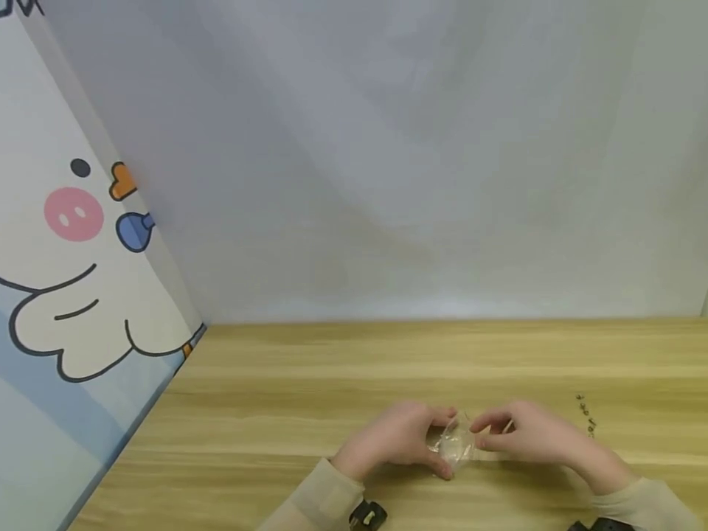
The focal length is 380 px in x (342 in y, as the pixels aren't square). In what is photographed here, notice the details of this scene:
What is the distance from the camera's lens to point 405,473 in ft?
1.727

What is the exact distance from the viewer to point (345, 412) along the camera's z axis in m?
0.602

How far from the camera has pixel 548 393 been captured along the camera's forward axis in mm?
568

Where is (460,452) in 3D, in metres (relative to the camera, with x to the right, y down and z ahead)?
(0.152, 0.297, 0.524)

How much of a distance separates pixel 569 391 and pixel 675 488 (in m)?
0.180

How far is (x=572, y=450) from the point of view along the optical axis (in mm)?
377

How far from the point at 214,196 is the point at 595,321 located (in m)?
0.747

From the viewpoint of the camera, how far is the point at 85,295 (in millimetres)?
612

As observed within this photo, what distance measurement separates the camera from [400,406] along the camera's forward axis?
1.620 feet

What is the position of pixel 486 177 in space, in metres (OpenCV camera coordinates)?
(0.220, -0.162, 0.604)

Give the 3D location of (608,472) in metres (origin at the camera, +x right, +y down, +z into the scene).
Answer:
(0.257, 0.233, 0.355)

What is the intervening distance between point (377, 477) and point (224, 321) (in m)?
0.484

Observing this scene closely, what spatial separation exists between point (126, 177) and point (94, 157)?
0.204 ft

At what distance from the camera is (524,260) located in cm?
64.5

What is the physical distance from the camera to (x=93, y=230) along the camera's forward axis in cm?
61.6

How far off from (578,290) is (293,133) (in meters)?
0.589

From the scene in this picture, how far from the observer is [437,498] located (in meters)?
0.475
